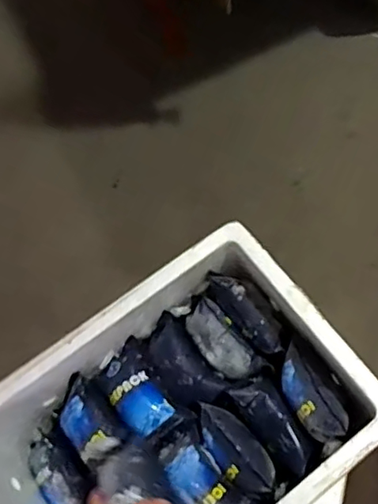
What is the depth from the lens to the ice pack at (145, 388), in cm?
80.8
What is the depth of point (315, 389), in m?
0.759
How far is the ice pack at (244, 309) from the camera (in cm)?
84.3
